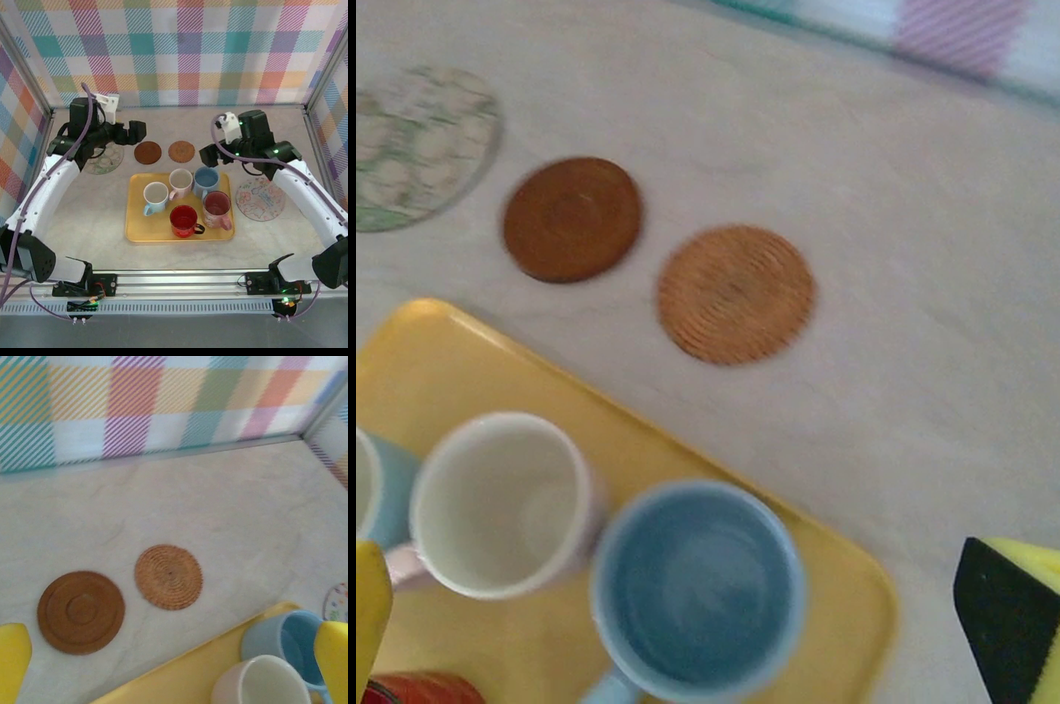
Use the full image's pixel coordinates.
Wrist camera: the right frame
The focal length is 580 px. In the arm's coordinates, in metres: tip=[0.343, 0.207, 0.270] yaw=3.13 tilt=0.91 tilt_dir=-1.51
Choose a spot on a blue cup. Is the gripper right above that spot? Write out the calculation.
Blue cup: at (697, 588)
Spot straight below the gripper: (716, 614)
Gap right in the image ≈ -0.009 m
Gap up in the image ≈ 0.013 m
Image right, in the arm's axes = (cos(yaw), sin(yaw)) = (cos(3.13), sin(3.13)) = (-1.000, 0.012)
Image up, in the arm's axes = (-sin(yaw), cos(yaw)) = (-0.012, -1.000)
Move = gap right * image right + gap up * image up = -0.009 * (-1.000, 0.012) + 0.013 * (-0.012, -1.000) = (0.009, -0.013) m
Target = tip + move = (0.343, 0.207) + (0.009, -0.013) = (0.352, 0.194) m
Length of the move = sqrt(0.009^2 + (-0.013)^2) = 0.016 m
Lined up (within 0.02 m)? 0.016 < 0.02, so yes
